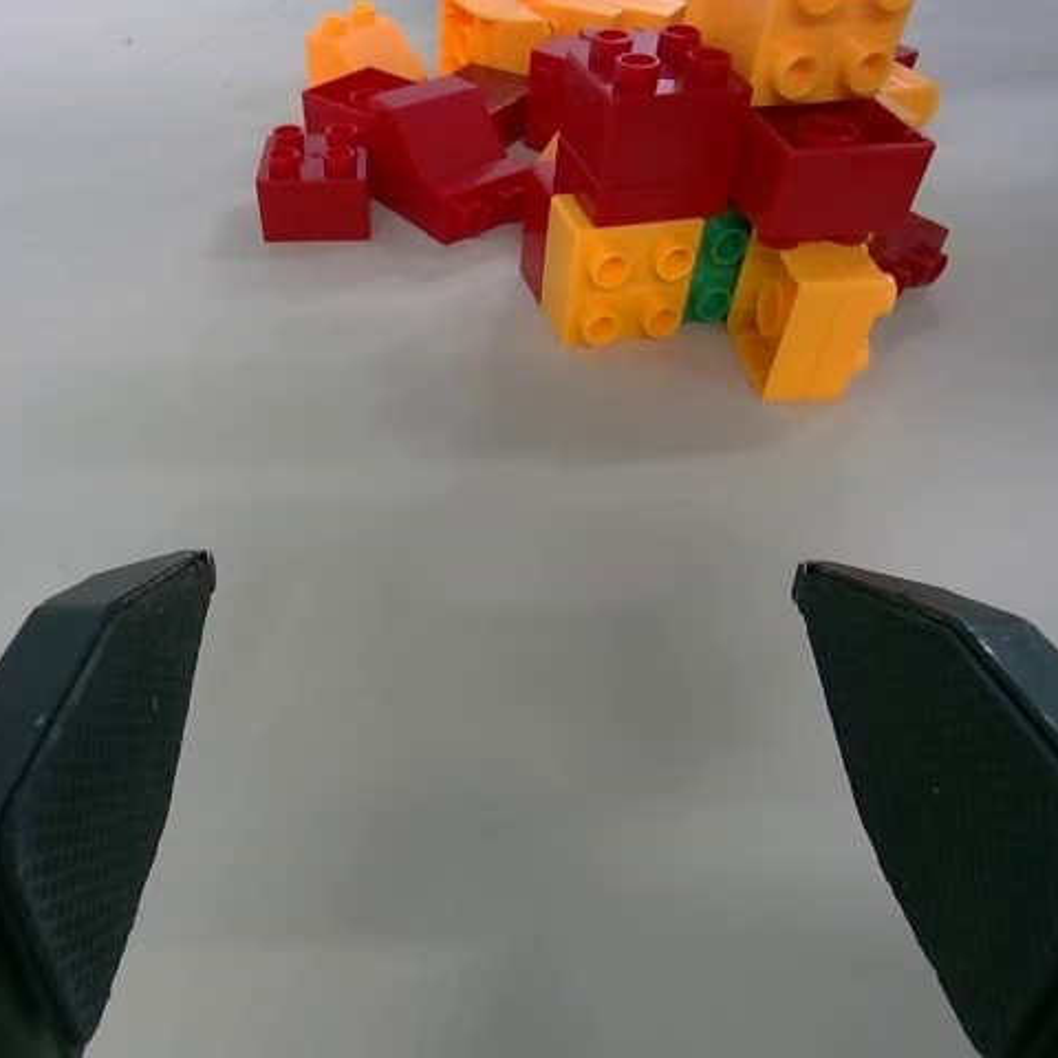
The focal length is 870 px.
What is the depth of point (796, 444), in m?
0.189
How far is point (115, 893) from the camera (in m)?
0.072
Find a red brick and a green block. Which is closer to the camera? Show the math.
Red brick: pixel (649, 122), depth ≈ 18.0 cm
Green block: pixel (721, 270), depth ≈ 20.5 cm
Depths: 18.0 < 20.5
Closer to the camera: red brick
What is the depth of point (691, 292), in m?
0.212
